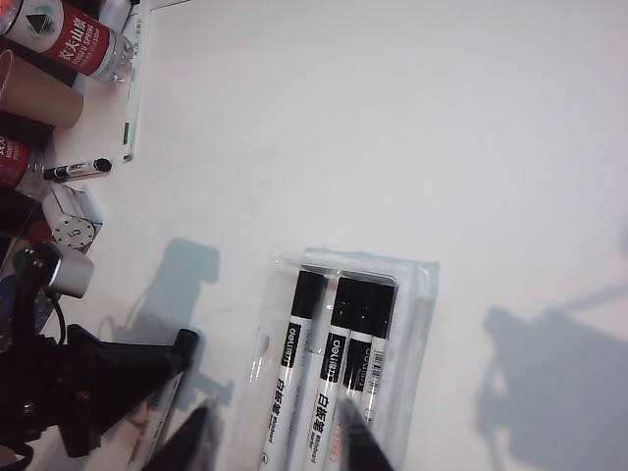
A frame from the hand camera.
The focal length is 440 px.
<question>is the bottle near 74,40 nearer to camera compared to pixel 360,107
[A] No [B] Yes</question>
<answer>A</answer>
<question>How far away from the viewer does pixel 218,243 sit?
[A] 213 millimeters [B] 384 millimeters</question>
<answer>B</answer>
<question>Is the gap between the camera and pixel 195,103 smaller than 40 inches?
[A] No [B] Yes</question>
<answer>B</answer>
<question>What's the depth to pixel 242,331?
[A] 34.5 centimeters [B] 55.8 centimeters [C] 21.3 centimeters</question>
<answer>A</answer>
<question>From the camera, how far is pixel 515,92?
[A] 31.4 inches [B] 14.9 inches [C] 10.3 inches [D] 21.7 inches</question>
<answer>C</answer>
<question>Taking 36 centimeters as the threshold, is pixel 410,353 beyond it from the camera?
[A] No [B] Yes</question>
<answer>A</answer>
